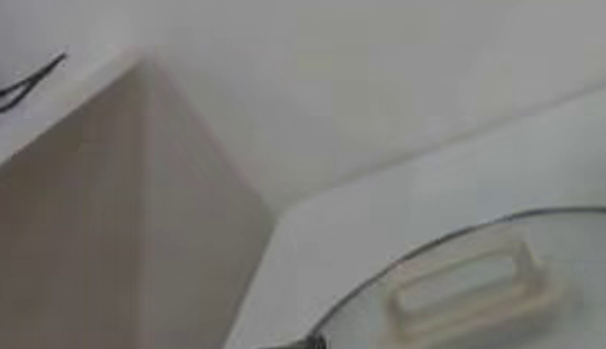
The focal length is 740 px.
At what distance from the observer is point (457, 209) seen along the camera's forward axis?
0.59 meters

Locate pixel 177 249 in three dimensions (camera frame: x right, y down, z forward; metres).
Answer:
(-0.131, 0.082, 0.843)

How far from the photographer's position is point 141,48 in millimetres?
760

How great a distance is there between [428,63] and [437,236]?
0.21m

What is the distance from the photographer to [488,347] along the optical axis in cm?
41.5

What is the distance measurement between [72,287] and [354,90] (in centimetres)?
40.0

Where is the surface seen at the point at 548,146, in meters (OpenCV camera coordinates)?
(0.214, -0.024, 0.614)

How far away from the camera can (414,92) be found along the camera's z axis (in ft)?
2.36

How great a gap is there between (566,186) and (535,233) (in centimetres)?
6.5

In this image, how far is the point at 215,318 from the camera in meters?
0.87

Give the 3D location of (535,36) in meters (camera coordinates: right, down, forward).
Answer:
(0.220, -0.131, 0.671)

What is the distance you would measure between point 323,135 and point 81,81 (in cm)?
22.8

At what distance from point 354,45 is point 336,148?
109 mm

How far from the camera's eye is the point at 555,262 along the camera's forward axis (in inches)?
18.00

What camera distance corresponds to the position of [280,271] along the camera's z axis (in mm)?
644

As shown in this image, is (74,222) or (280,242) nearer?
(280,242)

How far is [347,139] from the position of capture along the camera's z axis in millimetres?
753

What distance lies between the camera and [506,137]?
2.195ft

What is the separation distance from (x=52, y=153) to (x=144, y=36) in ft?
0.54
